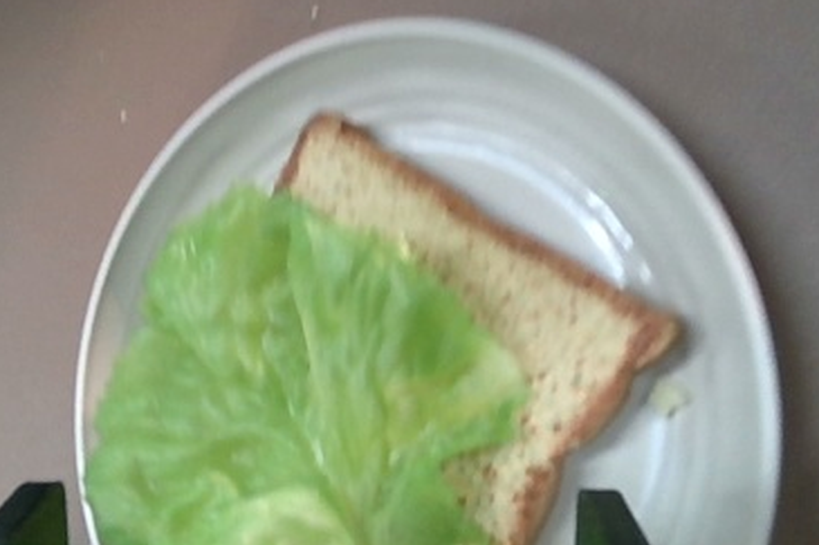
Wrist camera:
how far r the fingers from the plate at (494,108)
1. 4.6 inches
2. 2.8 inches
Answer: 1
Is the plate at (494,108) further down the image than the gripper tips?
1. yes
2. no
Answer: 2
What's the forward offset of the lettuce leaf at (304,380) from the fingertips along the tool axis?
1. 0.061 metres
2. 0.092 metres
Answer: 1
